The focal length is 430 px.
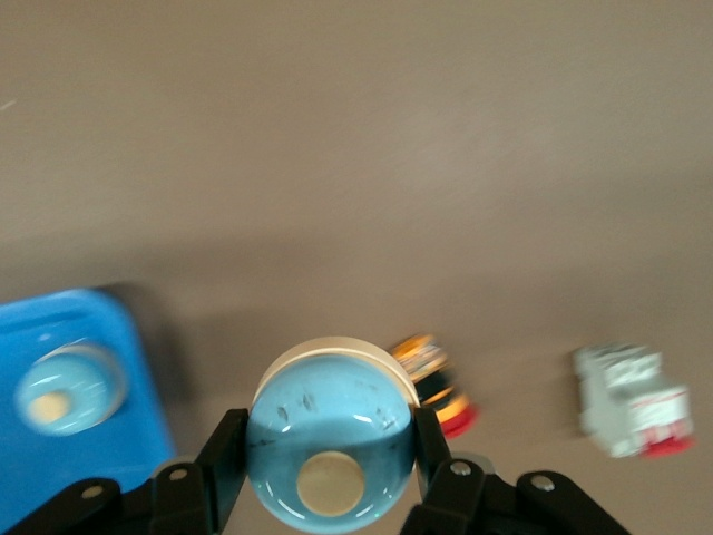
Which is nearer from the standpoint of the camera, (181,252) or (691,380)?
(181,252)

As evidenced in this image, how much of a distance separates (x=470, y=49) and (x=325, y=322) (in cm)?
23.3

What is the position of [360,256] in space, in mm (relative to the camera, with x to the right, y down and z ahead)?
(1, -10, 334)

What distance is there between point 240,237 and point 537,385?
0.890 ft

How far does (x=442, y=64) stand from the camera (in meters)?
0.317

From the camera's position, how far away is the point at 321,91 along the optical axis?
0.314 metres

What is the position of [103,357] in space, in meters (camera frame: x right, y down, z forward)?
(-0.191, 0.066, 0.319)

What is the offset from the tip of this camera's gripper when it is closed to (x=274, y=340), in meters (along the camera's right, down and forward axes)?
(-0.056, -0.004, 0.175)

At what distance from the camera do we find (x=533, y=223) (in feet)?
1.115

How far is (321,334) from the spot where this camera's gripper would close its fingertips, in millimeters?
179

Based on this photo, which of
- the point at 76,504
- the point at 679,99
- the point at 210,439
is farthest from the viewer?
the point at 679,99

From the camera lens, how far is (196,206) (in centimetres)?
31.9

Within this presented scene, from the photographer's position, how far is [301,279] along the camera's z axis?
33.3 cm

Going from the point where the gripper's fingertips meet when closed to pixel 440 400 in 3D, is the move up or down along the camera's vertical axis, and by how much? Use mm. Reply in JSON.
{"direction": "down", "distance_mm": 39}

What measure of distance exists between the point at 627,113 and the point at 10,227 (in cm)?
47.2

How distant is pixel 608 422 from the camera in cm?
33.2

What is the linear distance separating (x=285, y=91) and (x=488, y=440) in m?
0.325

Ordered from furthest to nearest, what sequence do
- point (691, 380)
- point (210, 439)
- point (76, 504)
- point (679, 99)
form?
point (691, 380)
point (679, 99)
point (210, 439)
point (76, 504)

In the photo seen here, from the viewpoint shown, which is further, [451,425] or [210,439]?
[451,425]

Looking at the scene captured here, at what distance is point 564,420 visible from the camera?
1.208ft

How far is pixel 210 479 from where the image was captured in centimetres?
11.7

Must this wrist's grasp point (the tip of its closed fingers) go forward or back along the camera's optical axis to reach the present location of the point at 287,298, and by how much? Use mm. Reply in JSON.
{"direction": "forward", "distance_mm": 171}

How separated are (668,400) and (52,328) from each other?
17.85 inches

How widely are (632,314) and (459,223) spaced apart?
6.68 inches

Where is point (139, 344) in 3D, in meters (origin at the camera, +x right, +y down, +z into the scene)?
(-0.170, 0.059, 0.332)

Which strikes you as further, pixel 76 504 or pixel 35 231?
pixel 35 231

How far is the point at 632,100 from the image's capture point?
33.1 cm
